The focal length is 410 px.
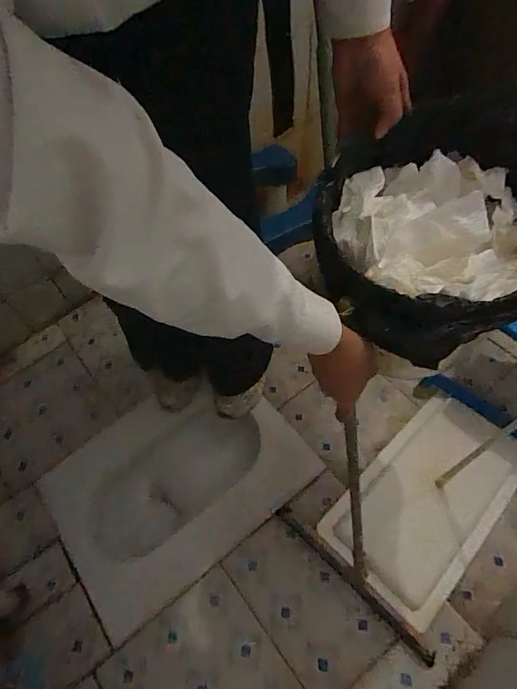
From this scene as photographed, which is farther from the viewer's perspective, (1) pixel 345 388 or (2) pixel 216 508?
(2) pixel 216 508

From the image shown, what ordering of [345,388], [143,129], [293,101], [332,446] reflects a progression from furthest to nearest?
[332,446], [293,101], [345,388], [143,129]

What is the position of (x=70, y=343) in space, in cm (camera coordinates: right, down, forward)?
(-51.4, 0.0, 108.2)

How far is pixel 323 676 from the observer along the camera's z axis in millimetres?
704

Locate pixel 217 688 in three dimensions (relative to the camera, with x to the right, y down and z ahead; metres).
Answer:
(-0.074, 0.614, 0.699)

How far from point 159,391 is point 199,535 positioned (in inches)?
13.52

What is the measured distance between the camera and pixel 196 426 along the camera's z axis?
1.003 metres

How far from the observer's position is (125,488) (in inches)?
37.02

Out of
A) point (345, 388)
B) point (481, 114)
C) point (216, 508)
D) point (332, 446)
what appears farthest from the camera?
point (481, 114)

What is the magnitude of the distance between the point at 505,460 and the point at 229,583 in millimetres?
643

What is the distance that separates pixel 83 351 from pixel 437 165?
0.914 metres

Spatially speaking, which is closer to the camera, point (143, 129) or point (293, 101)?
point (143, 129)

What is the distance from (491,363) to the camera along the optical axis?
1.099 metres

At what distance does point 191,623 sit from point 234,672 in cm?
11.2

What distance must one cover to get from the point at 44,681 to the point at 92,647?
8.8 centimetres

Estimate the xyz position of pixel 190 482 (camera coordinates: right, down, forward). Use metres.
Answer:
(-0.162, 0.324, 0.937)

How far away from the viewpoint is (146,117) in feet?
0.835

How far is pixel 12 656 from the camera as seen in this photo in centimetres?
70.4

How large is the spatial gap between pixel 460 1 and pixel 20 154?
1.359m

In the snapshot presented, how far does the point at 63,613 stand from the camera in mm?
763

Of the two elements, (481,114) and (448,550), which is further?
(481,114)

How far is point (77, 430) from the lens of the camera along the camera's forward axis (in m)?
0.980

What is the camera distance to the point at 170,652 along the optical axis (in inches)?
28.66
